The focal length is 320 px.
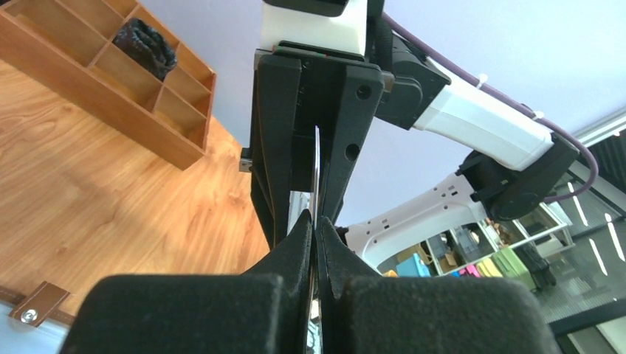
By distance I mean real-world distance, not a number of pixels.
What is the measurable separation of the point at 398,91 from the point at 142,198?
0.335m

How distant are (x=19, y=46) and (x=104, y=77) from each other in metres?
0.107

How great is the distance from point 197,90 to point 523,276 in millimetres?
4301

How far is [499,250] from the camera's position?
12.985 ft

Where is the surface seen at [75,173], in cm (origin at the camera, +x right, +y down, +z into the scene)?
(-26.5, -0.7, 34.3)

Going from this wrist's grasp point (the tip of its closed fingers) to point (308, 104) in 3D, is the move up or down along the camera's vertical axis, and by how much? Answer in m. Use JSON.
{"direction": "up", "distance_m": 0.061}

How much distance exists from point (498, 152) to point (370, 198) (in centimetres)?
49.9

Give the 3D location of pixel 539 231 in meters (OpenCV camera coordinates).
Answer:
(2.758, 0.646, 3.945)

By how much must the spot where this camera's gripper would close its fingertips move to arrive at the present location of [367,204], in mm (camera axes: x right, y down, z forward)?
(130, 47, 704)

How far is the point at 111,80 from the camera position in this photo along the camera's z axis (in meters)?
0.451

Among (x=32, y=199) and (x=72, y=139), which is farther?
(x=72, y=139)

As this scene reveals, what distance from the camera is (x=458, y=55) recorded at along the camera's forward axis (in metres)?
0.625

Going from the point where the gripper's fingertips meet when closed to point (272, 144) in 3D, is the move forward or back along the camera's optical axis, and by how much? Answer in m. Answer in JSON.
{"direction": "forward", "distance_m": 0.022}

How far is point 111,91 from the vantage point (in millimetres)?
385

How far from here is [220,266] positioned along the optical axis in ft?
1.483

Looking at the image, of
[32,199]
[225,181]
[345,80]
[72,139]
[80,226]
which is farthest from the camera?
[225,181]

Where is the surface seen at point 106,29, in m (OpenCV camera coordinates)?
(-0.324, -0.230, 0.482)

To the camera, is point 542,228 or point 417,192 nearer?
point 417,192

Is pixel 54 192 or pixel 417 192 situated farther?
pixel 417 192

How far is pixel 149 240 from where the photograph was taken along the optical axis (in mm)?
377

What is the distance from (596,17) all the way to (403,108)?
58.6 centimetres

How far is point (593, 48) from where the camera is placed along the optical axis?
0.607m

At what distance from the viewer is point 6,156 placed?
0.296 meters

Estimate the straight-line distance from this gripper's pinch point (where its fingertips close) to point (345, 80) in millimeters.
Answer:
72

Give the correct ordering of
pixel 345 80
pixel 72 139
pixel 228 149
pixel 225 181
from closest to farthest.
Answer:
1. pixel 345 80
2. pixel 72 139
3. pixel 225 181
4. pixel 228 149

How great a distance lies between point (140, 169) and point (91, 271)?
15.7 cm

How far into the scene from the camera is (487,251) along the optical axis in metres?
4.082
